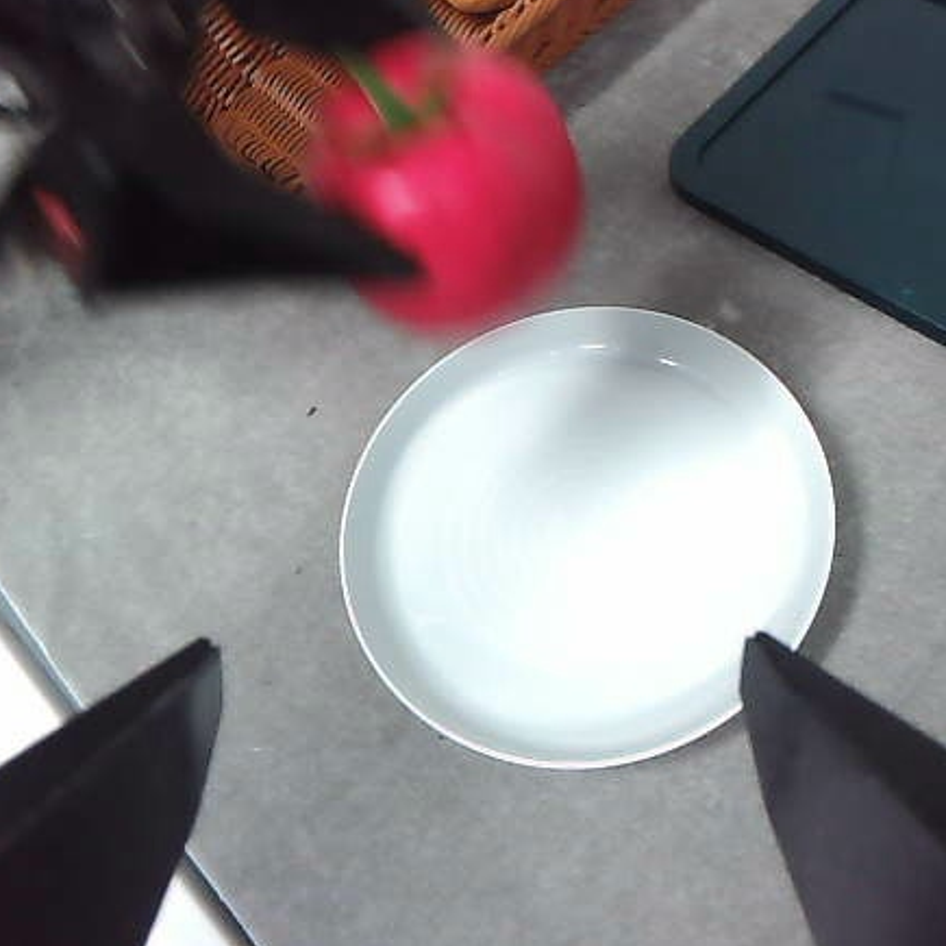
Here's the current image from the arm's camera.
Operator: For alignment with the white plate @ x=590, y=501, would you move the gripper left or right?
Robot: right
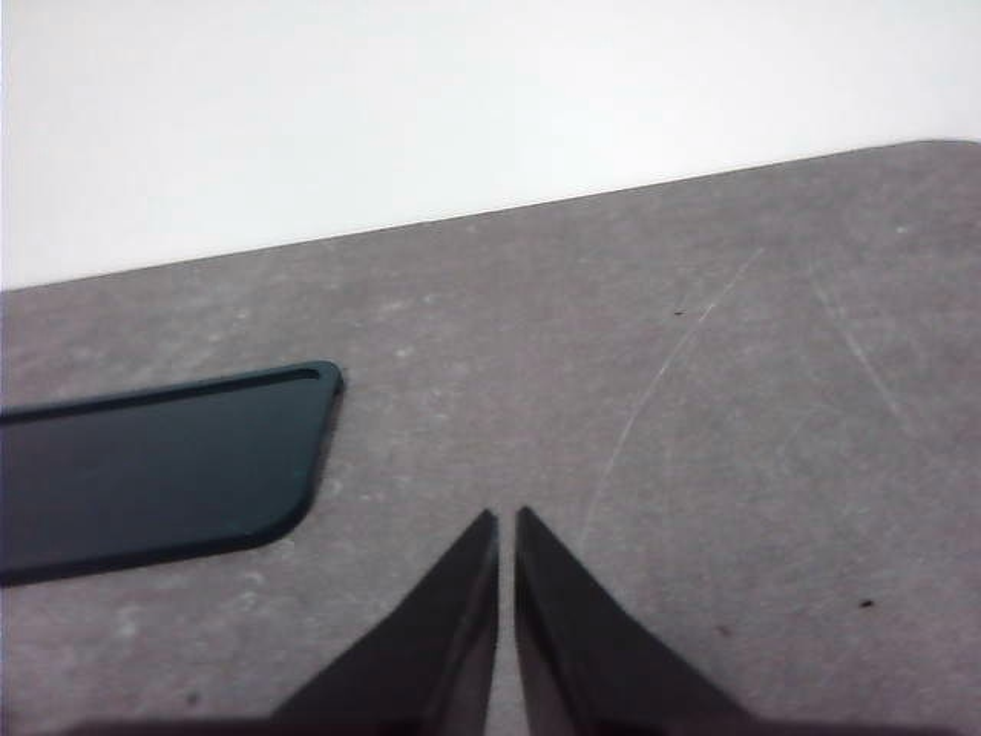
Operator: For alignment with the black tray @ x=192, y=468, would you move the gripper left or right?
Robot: left
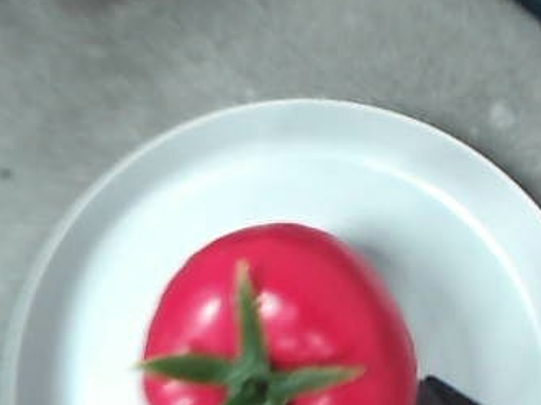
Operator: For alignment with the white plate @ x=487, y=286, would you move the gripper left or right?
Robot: right
